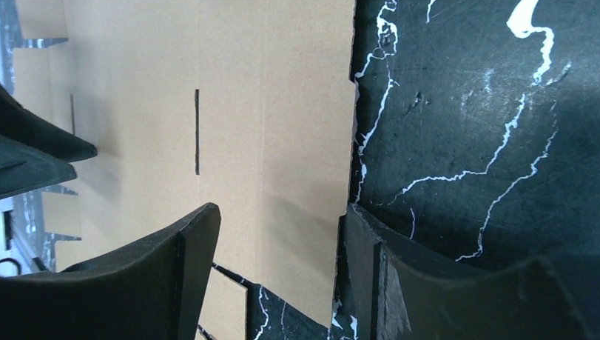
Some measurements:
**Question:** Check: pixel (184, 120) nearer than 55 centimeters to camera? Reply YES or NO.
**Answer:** YES

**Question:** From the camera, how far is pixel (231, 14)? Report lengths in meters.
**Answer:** about 0.192 meters

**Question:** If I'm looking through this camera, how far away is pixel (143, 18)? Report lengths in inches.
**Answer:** about 10.1 inches

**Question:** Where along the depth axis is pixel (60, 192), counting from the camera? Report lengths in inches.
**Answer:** about 16.8 inches

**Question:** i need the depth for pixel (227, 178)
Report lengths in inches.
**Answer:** about 8.2 inches

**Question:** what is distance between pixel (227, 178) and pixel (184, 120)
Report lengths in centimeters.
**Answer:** about 6.1 centimeters

